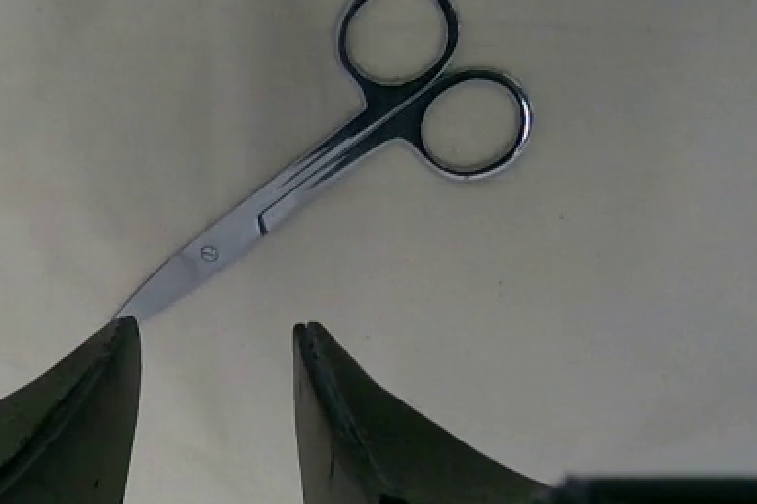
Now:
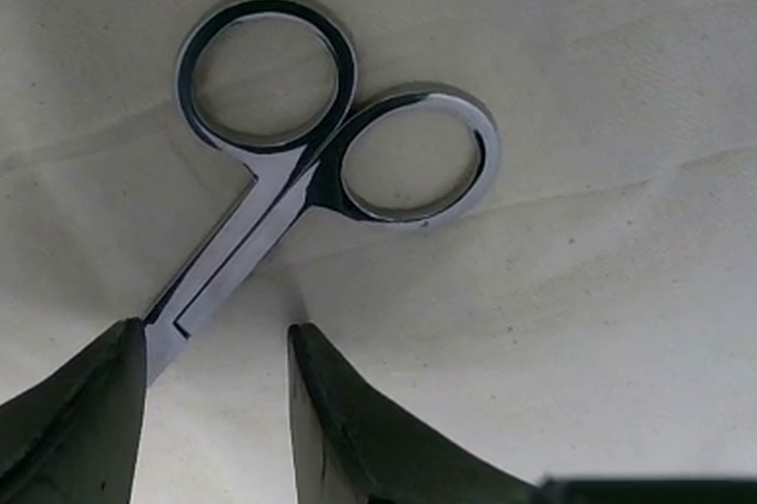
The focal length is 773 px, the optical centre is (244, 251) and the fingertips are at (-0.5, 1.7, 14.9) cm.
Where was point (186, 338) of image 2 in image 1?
[262, 234]
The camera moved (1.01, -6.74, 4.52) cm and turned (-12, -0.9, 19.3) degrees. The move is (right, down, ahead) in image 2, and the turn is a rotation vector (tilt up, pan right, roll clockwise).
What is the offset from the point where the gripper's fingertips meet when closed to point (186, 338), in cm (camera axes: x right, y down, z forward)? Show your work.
Match in image 1: (262, 234)
Lens distortion: small
Corrected for the turn = (262, 234) rotated by (12, 0.9, -19.3) degrees = (240, 65)
Parallax in y = 65 - 338 = -273 px
Pixels from centre = 65 - 251 = -186 px
Depth = (focal length * move down - pixels from centre * move ahead) / parallax = (773 * (-6.74) - (-186) * 4.52) / (-273) = (-5210.02 - (-840.72)) / (-273) = -4369.3 / (-273) = 16.0 cm
Right of the camera = (x - centre x) * depth / focal length = (186 - 244) * 16.0 / 773 = -1.2 cm
Down from the camera = (y - centre y) * depth / focal length = (338 - 251) * 16.0 / 773 = 1.8 cm
Offset = (right, down, depth) - fingertips = (-1.2, 1.8, 16.0) - (-0.5, 1.7, 14.9) = (-0.7, 0.1, 1.1) cm
Is that point where the fingertips would close? maybe
